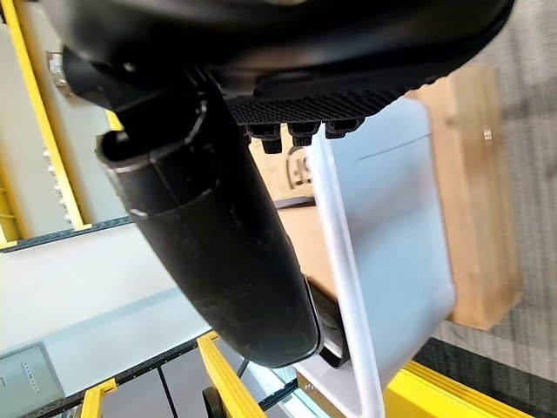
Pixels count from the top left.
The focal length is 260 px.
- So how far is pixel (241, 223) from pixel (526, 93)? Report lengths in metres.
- A straight line from pixel (241, 223) to pixel (526, 93) would be 0.683 m long.
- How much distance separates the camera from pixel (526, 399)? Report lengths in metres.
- The distance from the camera to pixel (526, 399) is 0.599 m.
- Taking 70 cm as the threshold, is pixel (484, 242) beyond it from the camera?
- No.
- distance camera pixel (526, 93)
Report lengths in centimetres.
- In this image, the depth of pixel (526, 93) is roughly 49.0 cm.
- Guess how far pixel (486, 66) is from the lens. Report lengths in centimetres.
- The distance between the lens and pixel (486, 66) is 53.1 cm.
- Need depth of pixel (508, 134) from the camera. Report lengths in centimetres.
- From the viewpoint of this photo, pixel (508, 134) is 52.9 cm away.
